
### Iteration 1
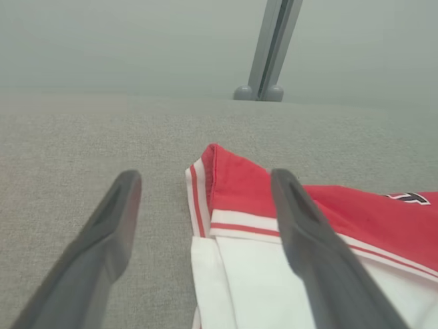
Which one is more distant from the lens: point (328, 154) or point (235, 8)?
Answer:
Point (235, 8).

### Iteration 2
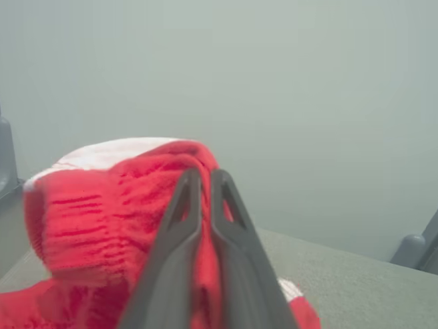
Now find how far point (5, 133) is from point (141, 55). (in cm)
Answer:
~41.7cm.
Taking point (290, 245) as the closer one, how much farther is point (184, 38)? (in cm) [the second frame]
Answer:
~19.0cm.
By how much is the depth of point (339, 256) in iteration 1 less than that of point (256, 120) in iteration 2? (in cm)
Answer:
54.9cm.
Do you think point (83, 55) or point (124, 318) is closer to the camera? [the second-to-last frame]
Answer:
Point (124, 318).
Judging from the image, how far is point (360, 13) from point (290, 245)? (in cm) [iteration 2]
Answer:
~37.8cm.
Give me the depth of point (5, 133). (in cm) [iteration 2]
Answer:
~76.4cm.
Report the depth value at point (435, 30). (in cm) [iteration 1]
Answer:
~68.8cm.
